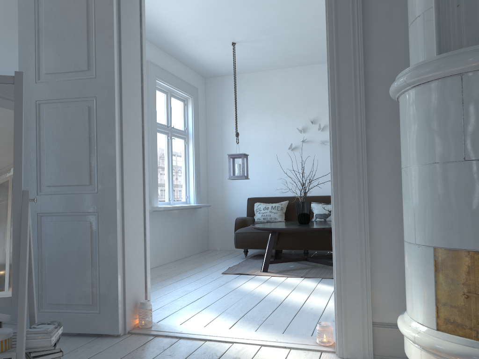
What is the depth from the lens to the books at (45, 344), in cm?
201.0
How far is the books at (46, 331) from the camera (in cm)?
200.6
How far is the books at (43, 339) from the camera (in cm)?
200.0
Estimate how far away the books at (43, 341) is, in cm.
200.8
